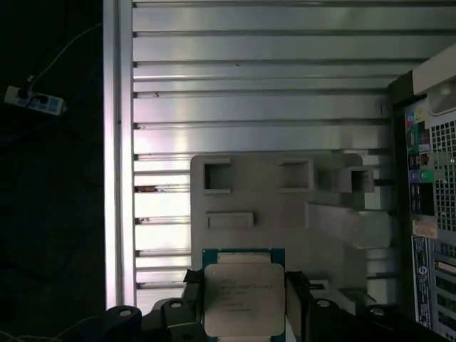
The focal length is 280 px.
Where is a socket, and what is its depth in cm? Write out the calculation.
Pixel: (54, 106)
Edges: (6, 94), (64, 108)
Span in the image = √((64 - 6)² + (108 - 94)²) = 60 px
True span ≈ 24.2 cm
Distance from the camera = focal length · true span / span in the image = 280 · 24.2 / 60 = 112.9 cm
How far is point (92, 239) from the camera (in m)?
1.134
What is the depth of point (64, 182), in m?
1.135
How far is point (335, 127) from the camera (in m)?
0.362
